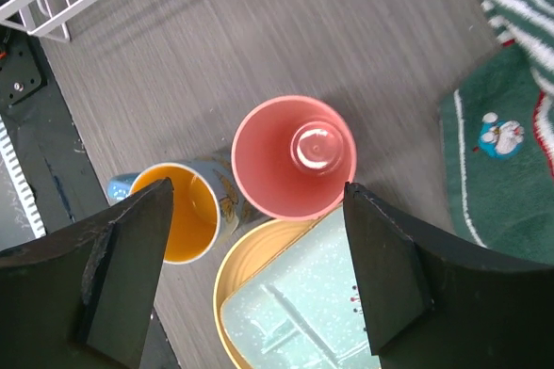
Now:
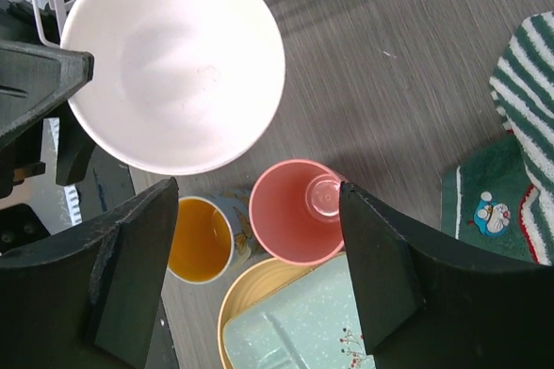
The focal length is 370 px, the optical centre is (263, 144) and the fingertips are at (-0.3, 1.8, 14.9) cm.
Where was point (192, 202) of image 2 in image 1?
[164, 171]
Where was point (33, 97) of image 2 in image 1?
out of view
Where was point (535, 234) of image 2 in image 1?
out of view
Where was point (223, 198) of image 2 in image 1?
[200, 161]
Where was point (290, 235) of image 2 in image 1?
[282, 191]
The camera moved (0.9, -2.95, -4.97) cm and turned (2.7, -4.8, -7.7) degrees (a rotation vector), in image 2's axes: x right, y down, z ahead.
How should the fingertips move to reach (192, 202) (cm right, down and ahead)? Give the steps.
Same point in image 1: (164, 171)
Lens distortion: small
Without the rotation = (164, 171) rotated by (-2.7, 4.8, 7.7) degrees = (192, 177)
Shift in y = 177 - 202 = -25 px
Pixels from centre = 177 - 144 = 33 px
Depth = (focal length × move down - pixels from centre × move ahead) / shift = (370 × (-2.95) - 33 × (-4.97)) / (-25) = (-1091.5 - (-164.01)) / (-25) = -927.49 / (-25) = 37.1 cm
Right of the camera = (x - centre x) × depth / focal length = (192 - 263) × 37.1 / 370 = -7.1 cm
Down from the camera = (y - centre y) × depth / focal length = (202 - 144) × 37.1 / 370 = 5.8 cm
From the fingertips = (right, down, depth) - fingertips = (-7.1, 5.8, 37.1) - (-0.3, 1.8, 14.9) = (-6.8, 4.0, 22.2) cm
Between the fingers? no
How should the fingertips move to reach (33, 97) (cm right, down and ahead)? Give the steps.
Same point in image 1: out of view, so can't triangulate
Estimated depth ≈ 17.9 cm
Right of the camera ≈ -11.3 cm
Down from the camera ≈ -2.3 cm
From the fingertips = (right, down, depth) - fingertips = (-11.3, -2.3, 17.9) - (-0.3, 1.8, 14.9) = (-11.0, -4.1, 3.0) cm
Between the fingers? no
